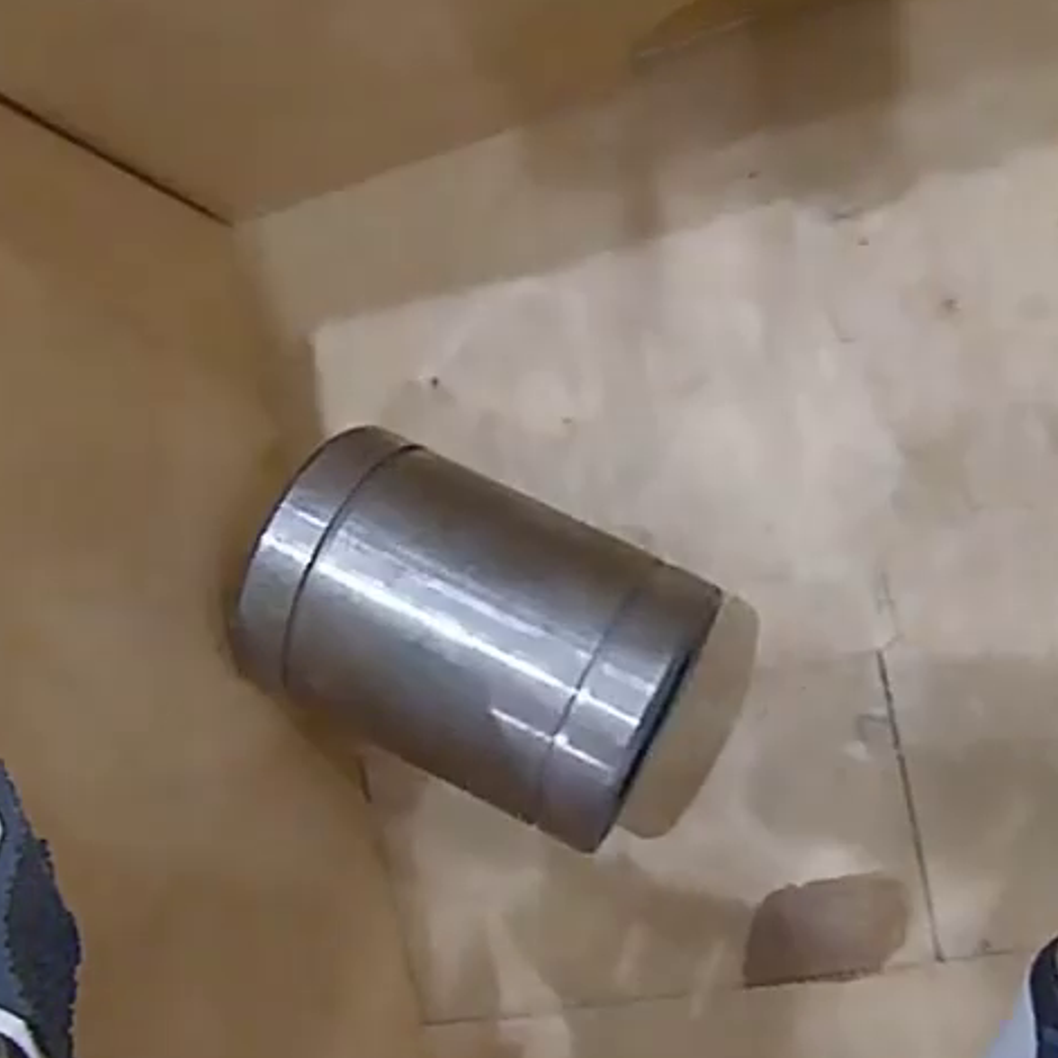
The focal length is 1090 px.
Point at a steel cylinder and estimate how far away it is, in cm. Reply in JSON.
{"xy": [480, 642], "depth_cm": 17.1}
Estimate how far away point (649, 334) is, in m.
0.206
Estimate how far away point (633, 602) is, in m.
0.170
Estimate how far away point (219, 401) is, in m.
0.204
